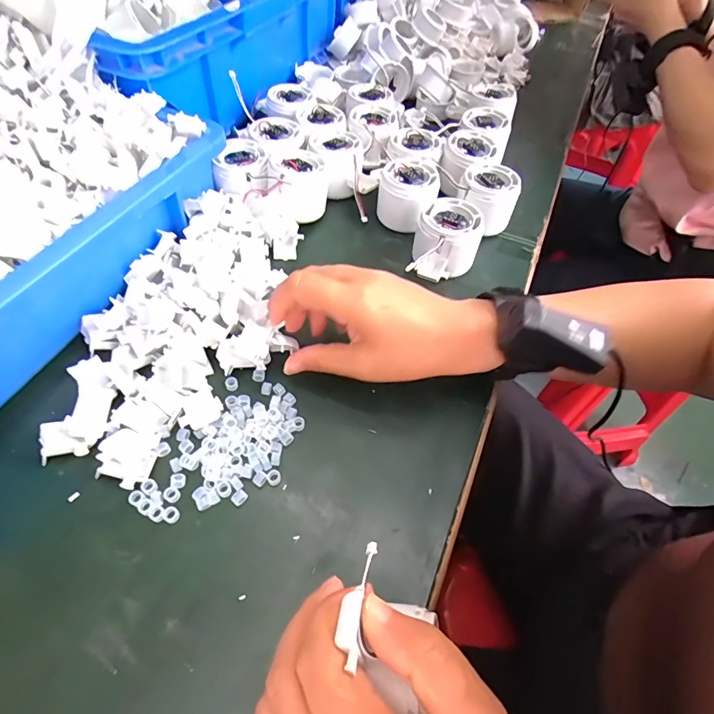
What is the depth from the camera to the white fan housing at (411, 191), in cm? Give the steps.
Opposite edges: (408, 157), (408, 233)
Physical span parallel to the image plane ~ 7.7 cm
Apparent span = 233 - 157 = 76 px
Focal length ~ 420 px
Distance from the camera = focal length * physical span / apparent span = 420 * 7.7 / 76 = 42.6 cm
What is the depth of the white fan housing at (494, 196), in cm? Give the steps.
Opposite edges: (490, 165), (490, 237)
Physical span parallel to the image plane ~ 7.3 cm
Apparent span = 237 - 165 = 72 px
Distance from the camera = focal length * physical span / apparent span = 420 * 7.3 / 72 = 42.6 cm
